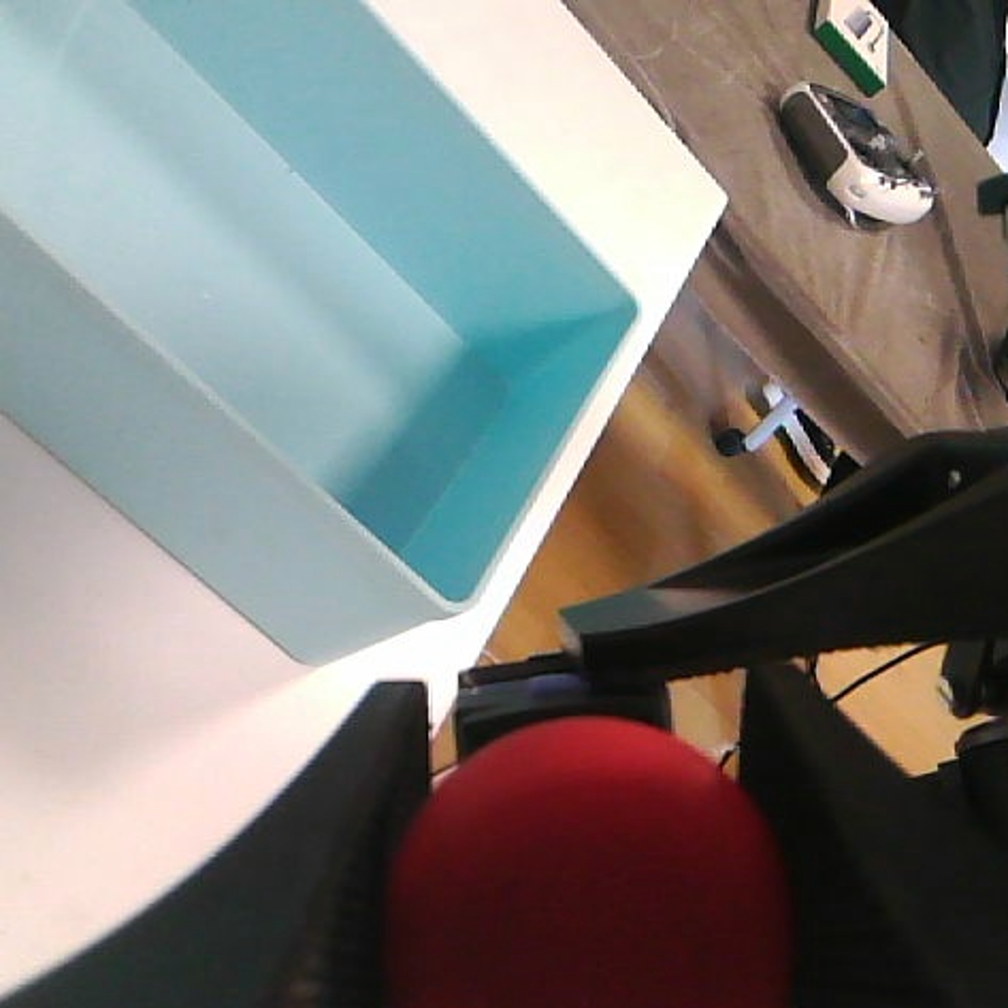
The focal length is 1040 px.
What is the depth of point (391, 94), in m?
0.524
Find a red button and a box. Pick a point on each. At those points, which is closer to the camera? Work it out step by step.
Red button: at (589, 864), depth ≈ 9.4 cm
Box: at (254, 535), depth ≈ 38.4 cm
Compare the depths: 9.4 < 38.4
Answer: red button
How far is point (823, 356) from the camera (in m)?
1.104
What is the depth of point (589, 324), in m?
0.579
